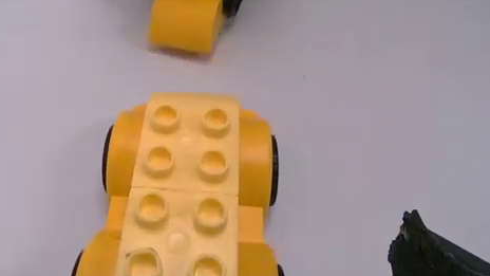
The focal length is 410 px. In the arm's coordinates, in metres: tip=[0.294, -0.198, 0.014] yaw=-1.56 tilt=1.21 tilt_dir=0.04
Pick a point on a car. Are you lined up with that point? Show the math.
Car: pixel (183, 203)
Spot straight below the gripper: (191, 268)
Error right in the image: about -0.003 m
Error up in the image: about 0.019 m
Image right, in the arm's axes = (cos(yaw), sin(yaw)) = (cos(-1.56), sin(-1.56)) = (0.011, -1.000)
Image up, in the arm's axes = (-sin(yaw), cos(yaw)) = (1.000, 0.011)
Move = error right * image right + error up * image up = -0.003 * (0.011, -1.000) + 0.019 * (1.000, 0.011) = (0.019, 0.003) m
New position = tip + move = (0.294, -0.198) + (0.019, 0.003) = (0.313, -0.195) m
Length of the move = sqrt(0.019^2 + 0.003^2) = 0.019 m
Lined up (within 0.02 m)? 0.019 < 0.02, so yes
